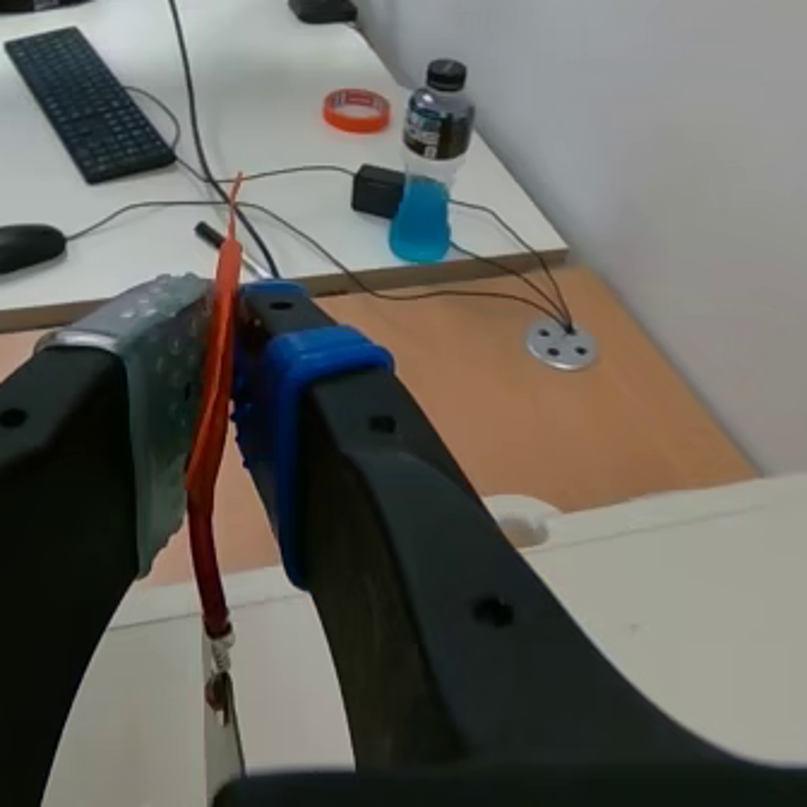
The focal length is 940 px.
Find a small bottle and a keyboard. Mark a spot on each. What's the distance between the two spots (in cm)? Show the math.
Small bottle: at (438, 128), depth ≈ 92.3 cm
Keyboard: at (114, 142), depth ≈ 113.8 cm
Offset in the image plane ≈ 36.5 cm
Depth offset = 113.8 − 92.3 = 21.5 cm
Distance = √(offset in the image plane² + depth offset²) = √(36.5² + 21.5²) = 42.4 cm
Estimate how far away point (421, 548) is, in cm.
7.1
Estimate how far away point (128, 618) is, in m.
0.445
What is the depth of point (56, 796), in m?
0.383
